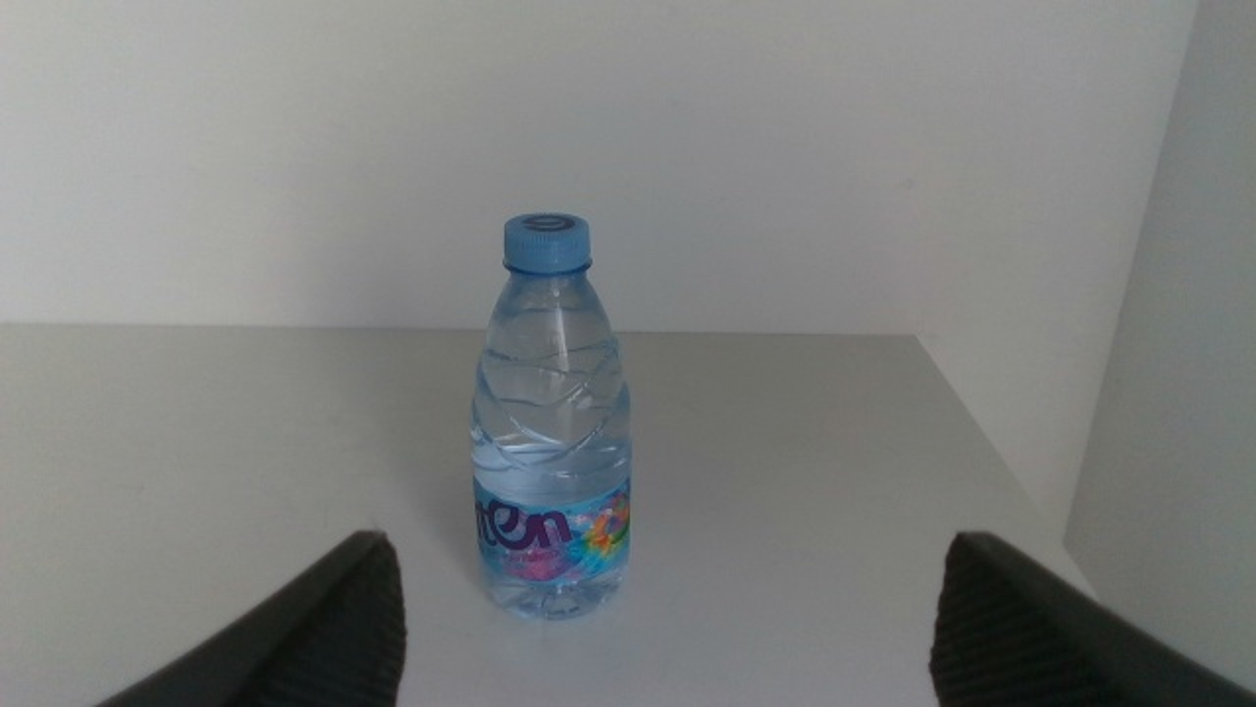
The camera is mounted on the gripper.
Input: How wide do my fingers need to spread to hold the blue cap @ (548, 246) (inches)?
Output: ~1.2 inches
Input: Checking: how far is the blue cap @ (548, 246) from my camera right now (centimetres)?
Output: ~32.0 centimetres
